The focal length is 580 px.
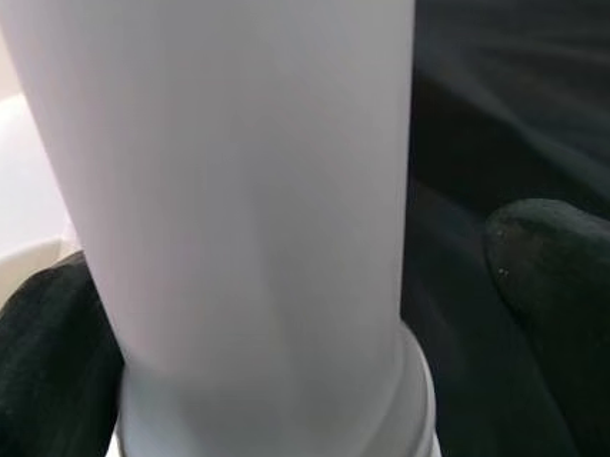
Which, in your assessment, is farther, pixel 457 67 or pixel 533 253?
pixel 457 67

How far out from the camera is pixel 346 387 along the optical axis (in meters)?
0.067

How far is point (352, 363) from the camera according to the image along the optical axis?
0.217 ft

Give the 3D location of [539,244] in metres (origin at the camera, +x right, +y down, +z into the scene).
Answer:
(0.033, 0.002, 0.085)

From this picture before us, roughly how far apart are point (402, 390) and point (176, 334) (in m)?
0.032

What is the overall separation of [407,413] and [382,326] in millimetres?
17

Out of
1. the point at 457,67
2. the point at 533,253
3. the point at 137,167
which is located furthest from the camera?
the point at 457,67

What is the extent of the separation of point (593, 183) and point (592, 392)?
17.4 centimetres

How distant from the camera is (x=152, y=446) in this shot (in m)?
0.075

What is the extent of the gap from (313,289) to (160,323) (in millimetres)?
17

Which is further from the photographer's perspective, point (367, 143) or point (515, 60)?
point (515, 60)

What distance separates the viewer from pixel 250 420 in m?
0.066

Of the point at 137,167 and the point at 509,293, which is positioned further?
the point at 509,293

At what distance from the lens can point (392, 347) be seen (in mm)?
74

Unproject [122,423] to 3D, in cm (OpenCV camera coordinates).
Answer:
(-2.4, 2.6, 7.7)

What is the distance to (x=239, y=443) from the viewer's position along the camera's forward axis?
6.8cm

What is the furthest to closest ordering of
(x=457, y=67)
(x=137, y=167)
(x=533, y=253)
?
1. (x=457, y=67)
2. (x=533, y=253)
3. (x=137, y=167)

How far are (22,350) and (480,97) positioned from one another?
0.242 m

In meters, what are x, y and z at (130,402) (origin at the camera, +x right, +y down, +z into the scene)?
(-0.022, 0.022, 0.074)

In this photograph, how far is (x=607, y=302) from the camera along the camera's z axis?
0.073 metres

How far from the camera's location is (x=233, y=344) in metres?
0.061

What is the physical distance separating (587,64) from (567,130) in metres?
0.073

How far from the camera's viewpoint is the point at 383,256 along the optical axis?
0.208ft
